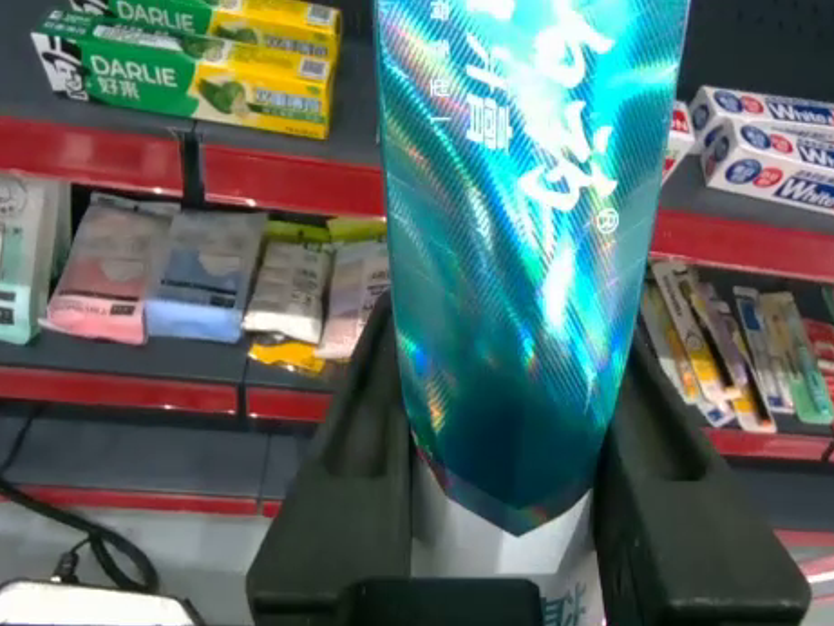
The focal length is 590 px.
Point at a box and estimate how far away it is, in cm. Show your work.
Position in the image: (125, 66)
Endpoints: (36, 49), (329, 96)
Size in pixels = sqrt((329 - 36)^2 + (96 - 49)^2) = 297 px
Actual size ≈ 18.9 cm
Distance from the camera = focal length * actual size / size in pixels = 590 * 18.9 / 297 = 37.5 cm
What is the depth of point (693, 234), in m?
0.481
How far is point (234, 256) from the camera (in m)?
0.829
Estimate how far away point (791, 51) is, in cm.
65.7
